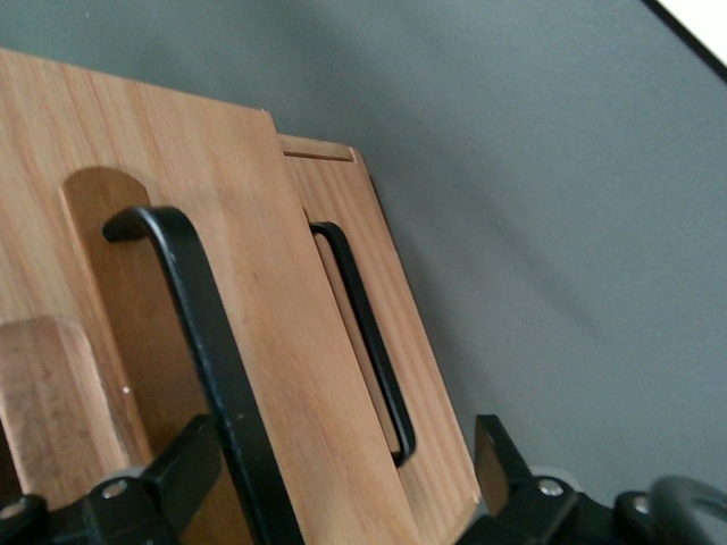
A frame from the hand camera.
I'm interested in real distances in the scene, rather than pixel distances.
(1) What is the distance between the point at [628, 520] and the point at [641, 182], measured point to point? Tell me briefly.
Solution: Close to 268 millimetres.
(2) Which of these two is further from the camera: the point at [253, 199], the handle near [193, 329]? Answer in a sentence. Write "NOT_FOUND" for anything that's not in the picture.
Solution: The point at [253, 199] is the more distant one.
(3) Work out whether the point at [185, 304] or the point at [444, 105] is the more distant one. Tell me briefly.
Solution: Farther: the point at [444, 105]
